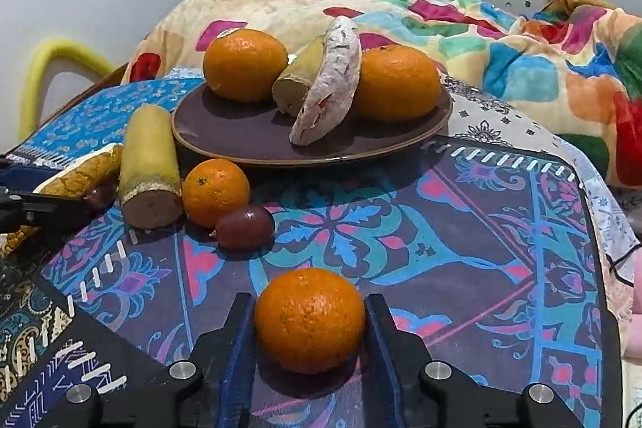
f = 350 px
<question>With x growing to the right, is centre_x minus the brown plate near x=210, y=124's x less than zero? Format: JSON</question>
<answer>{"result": "no"}</answer>
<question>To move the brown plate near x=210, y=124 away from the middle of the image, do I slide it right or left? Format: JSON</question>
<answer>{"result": "left"}</answer>
